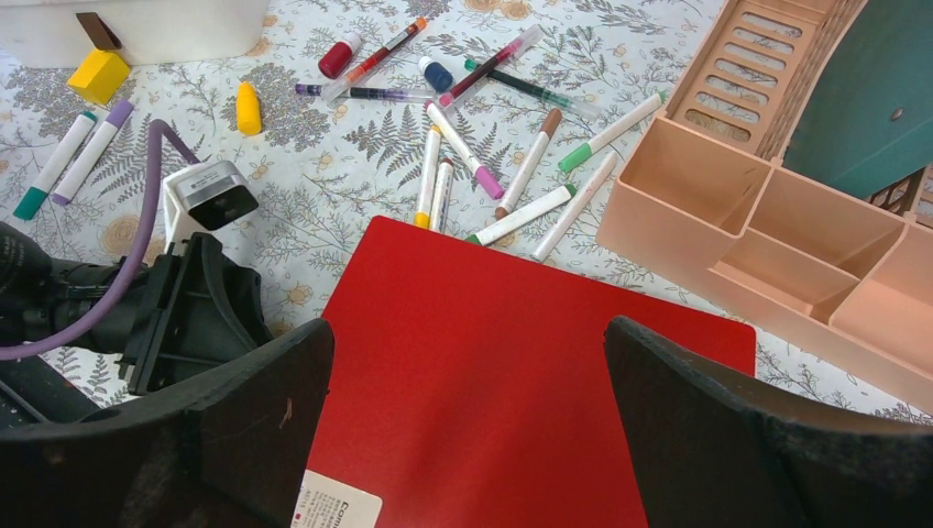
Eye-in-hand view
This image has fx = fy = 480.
Would a left-to-right scan of this photo reach the yellow block at (95, 81) before the red folder?
yes
If the red folder and the yellow bottle at (248, 101) exchange spots in this image, where does the red folder sit relative to the yellow bottle at (248, 101), left or right?
left
Applying a synthetic depth-of-field filter focused right near the lens, which would lose less detail, the red folder or the yellow block at (95, 81)?
the red folder
If the camera fired its flash, would the red folder catch more of that light than the yellow bottle at (248, 101)?
yes
For a loop over y counting up from 0 in top-left-origin pixel coordinates, which is reached first, the yellow block at (95, 81) or the red folder?
the yellow block
Which side of the yellow bottle at (248, 101), right or left in the image, would need padding to protect it from a sideways knock against the yellow block at (95, 81)?
left
